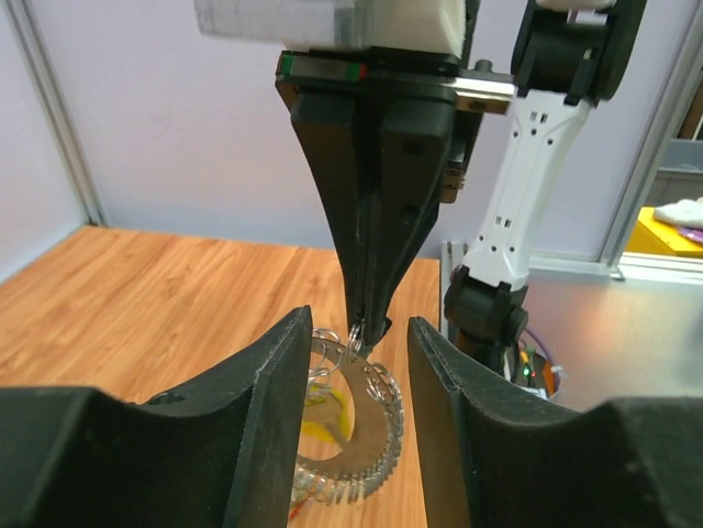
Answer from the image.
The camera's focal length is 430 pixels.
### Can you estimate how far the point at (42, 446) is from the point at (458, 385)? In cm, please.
About 6.8 cm.

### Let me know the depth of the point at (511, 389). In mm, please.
Close to 82 mm.

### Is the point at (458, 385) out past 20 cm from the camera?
nope

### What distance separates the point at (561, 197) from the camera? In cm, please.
I'd estimate 72.8 cm.

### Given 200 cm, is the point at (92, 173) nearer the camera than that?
yep

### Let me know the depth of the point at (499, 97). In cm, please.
About 13.7 cm.

